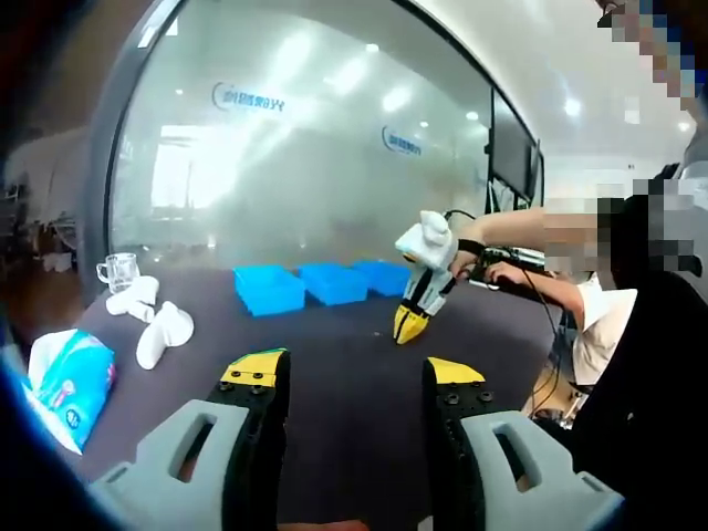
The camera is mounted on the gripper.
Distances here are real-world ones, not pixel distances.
straight-line distance pixel [331, 431] to pixel [292, 82]: 87.2 centimetres
straight-line distance pixel [365, 403] to pixel [447, 290]: 20.9 centimetres
straight-line distance pixel [340, 385] to pixel [198, 141]: 68.8 centimetres
depth diff pixel [292, 82] - pixel [340, 385]: 34.4 centimetres
nearest pick (pixel [447, 290], pixel [224, 257]): Pixel [447, 290]
greater camera distance (pixel [198, 141], pixel [331, 431]): Pixel [198, 141]
pixel [365, 403] depth value: 22.1 centimetres
